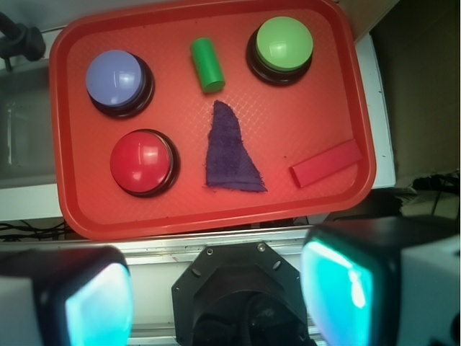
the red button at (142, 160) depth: 277mm
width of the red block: 30mm
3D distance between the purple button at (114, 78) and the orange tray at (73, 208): 172mm
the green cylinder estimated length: 67mm
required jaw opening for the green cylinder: 29mm
